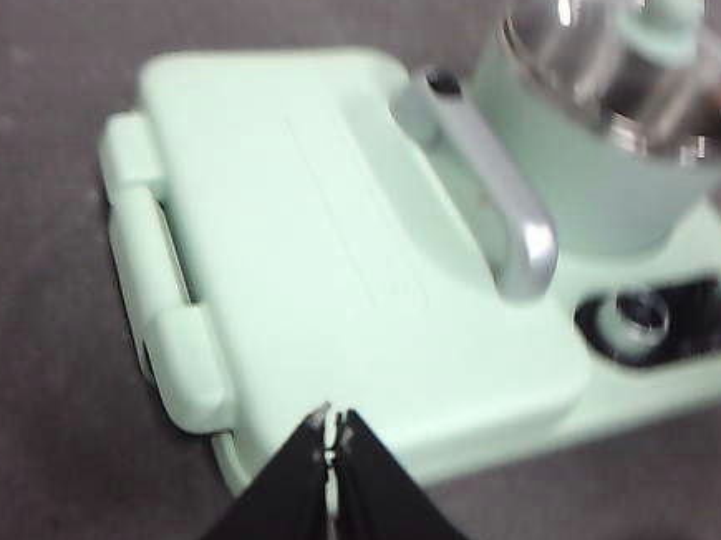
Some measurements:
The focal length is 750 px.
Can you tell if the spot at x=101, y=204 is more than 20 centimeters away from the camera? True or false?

True.

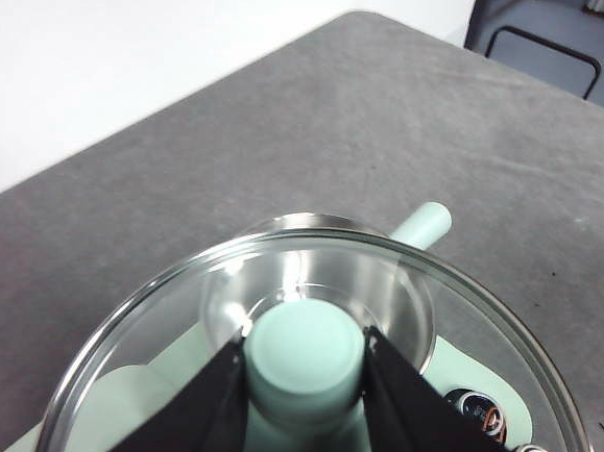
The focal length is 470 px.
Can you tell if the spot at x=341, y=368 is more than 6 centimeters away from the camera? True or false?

True.

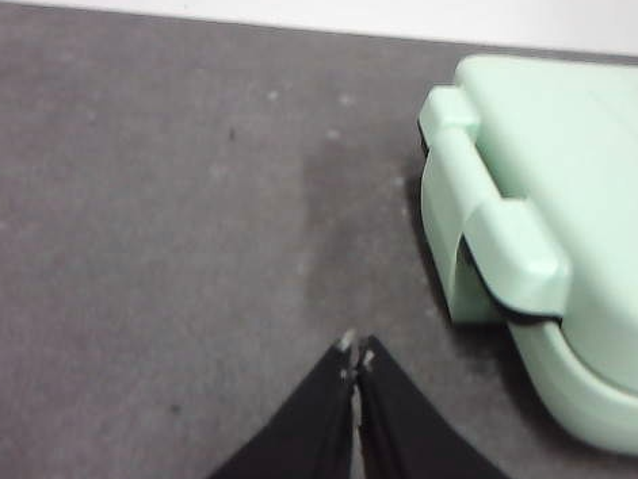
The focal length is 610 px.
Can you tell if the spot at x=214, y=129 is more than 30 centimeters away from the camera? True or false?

True.

